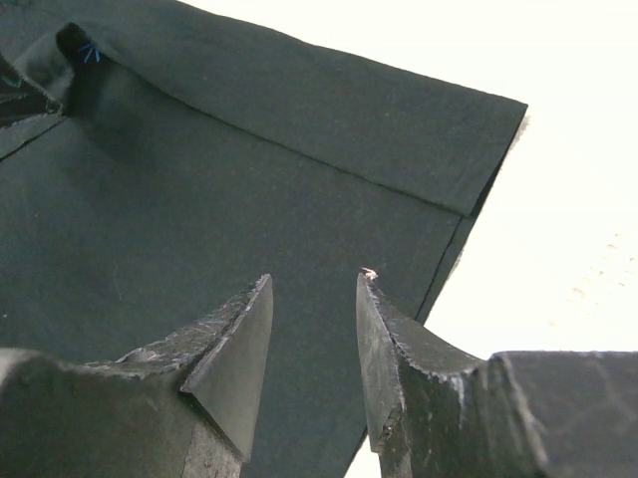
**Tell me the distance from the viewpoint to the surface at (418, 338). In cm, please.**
8.8 cm

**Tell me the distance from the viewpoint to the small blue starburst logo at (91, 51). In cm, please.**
44.1 cm

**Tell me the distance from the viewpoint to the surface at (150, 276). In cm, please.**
37.4 cm

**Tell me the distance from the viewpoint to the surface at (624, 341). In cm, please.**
26.0 cm

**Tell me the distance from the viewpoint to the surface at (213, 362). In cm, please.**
7.7 cm

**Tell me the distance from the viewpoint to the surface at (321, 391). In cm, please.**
31.1 cm

